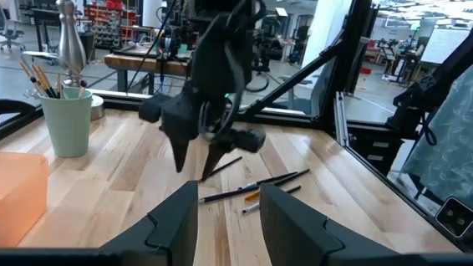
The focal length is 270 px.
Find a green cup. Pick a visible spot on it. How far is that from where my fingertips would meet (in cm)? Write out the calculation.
Where the fingertips would meet: pixel (232, 200), depth ≈ 11.0 cm
Green cup: pixel (67, 111), depth ≈ 43.4 cm
Forward = object depth − fingertip depth = 43.4 − 11.0 = 32.4 cm
Right of the fingertips ≈ -23.6 cm
Down from the fingertips ≈ -8.6 cm
Total distance = √(forward² + right² + down²) = √(32.4² + (-23.6)² + (-8.6)²) = 41.0 cm
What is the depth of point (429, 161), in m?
2.401
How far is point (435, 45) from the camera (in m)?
3.268
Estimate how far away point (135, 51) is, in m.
2.192
